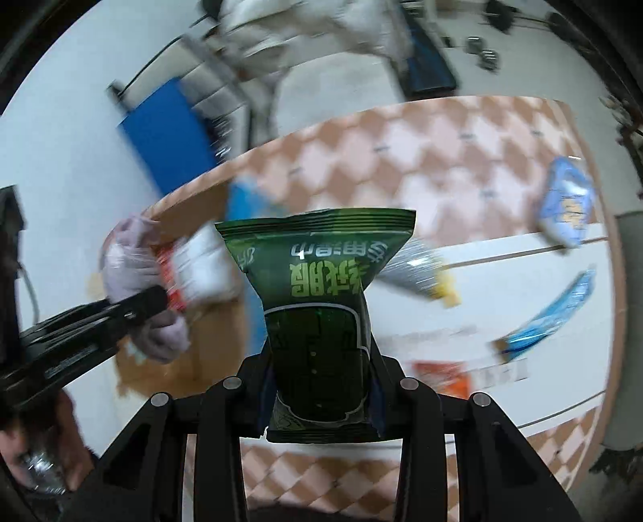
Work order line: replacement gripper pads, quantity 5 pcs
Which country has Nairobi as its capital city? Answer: Kenya
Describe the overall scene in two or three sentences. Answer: A black gripper holds a sealed snack packet up close to the camera, above a table with a checkered covering. Several other packets and a cardboard box with items in it are on the table. Behind it are chairs, and some dumbbells sit on the pale floor.
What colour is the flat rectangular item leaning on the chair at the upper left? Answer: It is blue.
For this image, determine the depth of the spot at column 162, row 153. Answer: 686 millimeters from the camera.
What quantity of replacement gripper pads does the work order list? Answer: 5 pcs
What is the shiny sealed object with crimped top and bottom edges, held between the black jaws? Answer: A snack packet
